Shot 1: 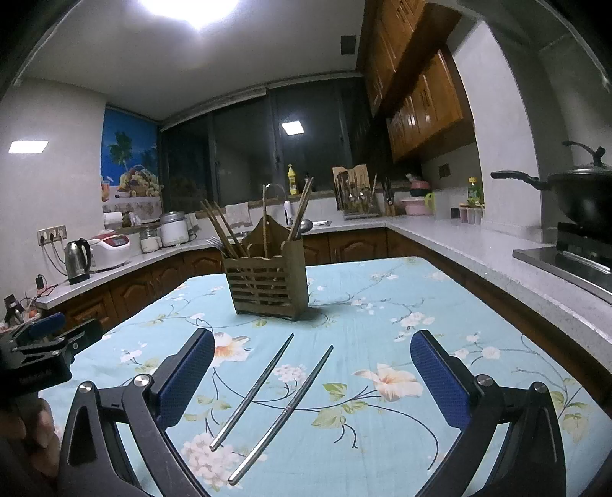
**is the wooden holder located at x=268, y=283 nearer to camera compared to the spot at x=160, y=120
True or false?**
True

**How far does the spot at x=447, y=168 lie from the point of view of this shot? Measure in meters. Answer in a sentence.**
The depth is 1.384 m.

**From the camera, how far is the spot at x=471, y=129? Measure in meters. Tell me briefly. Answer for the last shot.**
0.763 m from the camera.

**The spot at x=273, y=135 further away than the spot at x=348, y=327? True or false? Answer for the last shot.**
True

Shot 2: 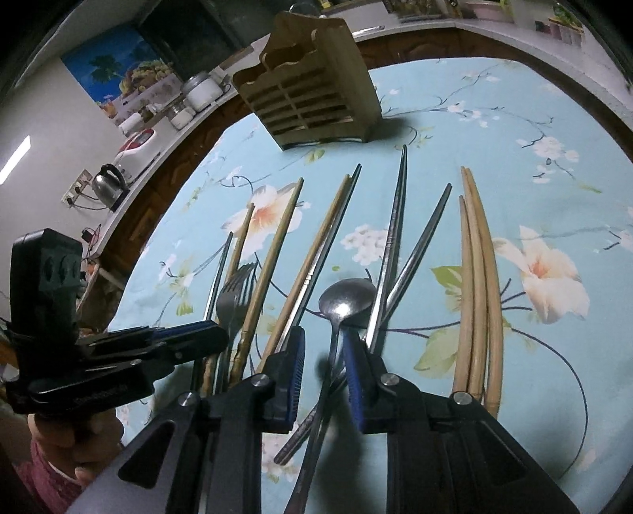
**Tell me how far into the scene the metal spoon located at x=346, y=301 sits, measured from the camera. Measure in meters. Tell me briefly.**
0.143 m.

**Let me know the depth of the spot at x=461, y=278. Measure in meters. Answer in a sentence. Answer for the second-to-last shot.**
It's 0.484 m away.

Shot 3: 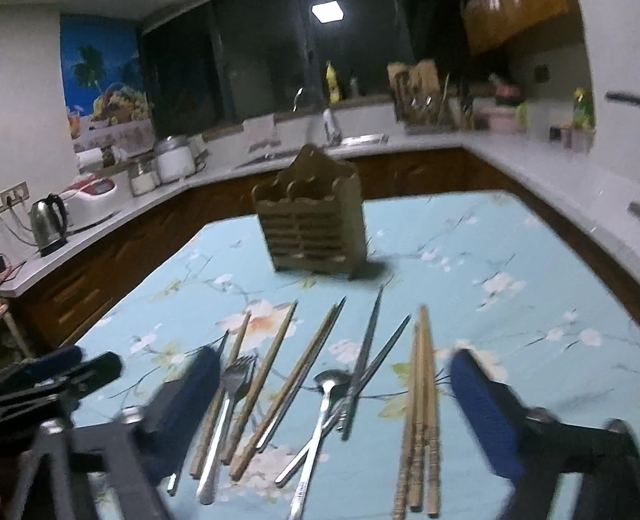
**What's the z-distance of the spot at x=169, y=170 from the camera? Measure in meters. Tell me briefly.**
Maybe 1.825 m.

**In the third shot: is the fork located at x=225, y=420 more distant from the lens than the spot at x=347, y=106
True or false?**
False

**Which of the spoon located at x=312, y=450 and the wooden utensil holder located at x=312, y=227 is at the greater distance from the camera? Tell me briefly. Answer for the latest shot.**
the wooden utensil holder

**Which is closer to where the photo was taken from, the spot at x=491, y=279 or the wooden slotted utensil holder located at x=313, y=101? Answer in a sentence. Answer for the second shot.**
The spot at x=491, y=279 is nearer.

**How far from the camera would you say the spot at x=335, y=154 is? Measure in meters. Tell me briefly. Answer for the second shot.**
Around 0.247 m.

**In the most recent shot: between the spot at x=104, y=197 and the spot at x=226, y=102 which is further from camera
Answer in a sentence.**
It would be the spot at x=226, y=102.

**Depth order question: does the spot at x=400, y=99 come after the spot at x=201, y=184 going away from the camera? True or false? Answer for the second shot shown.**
False

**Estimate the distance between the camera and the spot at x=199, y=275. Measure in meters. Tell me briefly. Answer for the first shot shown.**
Maybe 1.574 m.

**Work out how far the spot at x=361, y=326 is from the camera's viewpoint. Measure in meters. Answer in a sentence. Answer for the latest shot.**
The camera is 0.337 m from the spot at x=361, y=326.

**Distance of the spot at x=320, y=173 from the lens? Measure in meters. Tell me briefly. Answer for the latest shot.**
0.456 m, roughly.

